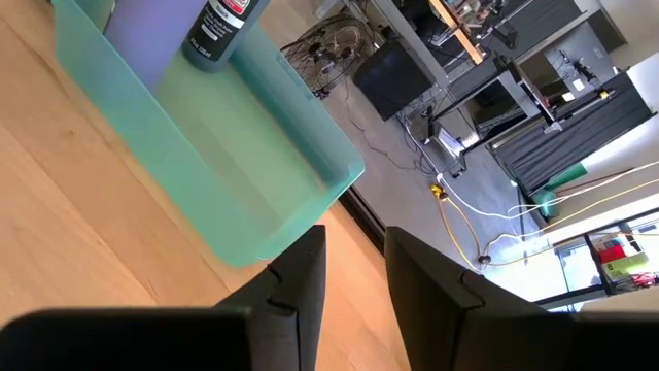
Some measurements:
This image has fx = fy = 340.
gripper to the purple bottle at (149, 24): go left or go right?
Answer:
Left
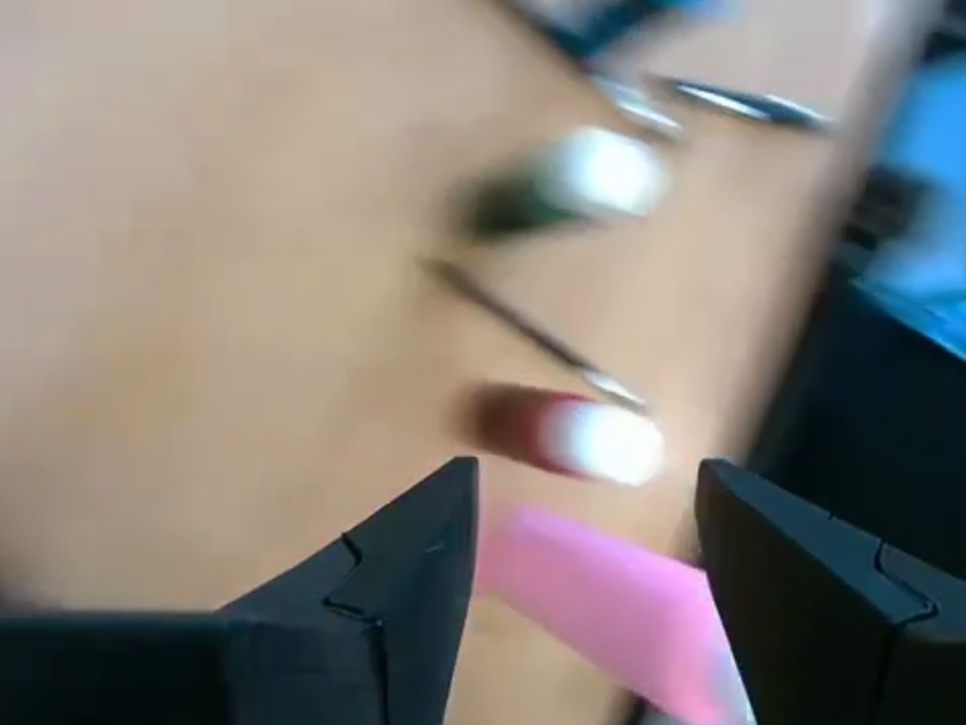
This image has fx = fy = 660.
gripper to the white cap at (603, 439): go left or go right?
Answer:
Right
